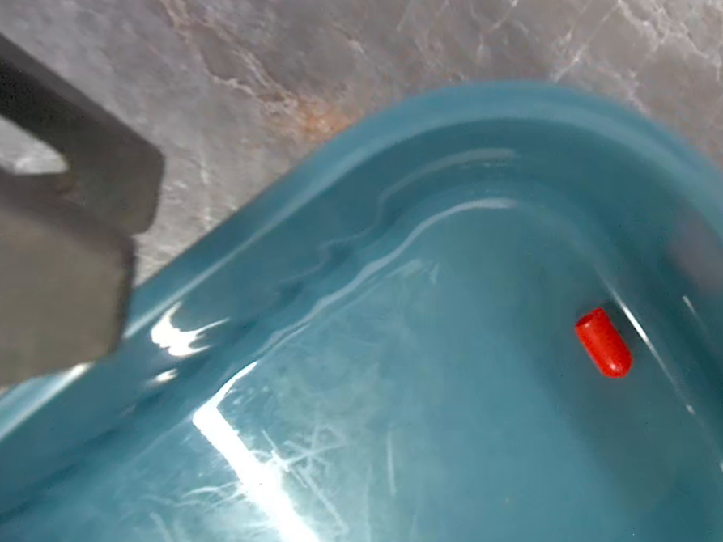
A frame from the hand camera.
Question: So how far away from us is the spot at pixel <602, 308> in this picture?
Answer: 14.1 centimetres

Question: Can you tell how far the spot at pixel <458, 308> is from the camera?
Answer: 15.0 centimetres

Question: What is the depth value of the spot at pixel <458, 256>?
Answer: 14.9 centimetres

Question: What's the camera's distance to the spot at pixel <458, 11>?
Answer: 14.4 centimetres

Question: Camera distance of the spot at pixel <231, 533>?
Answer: 16.9 centimetres

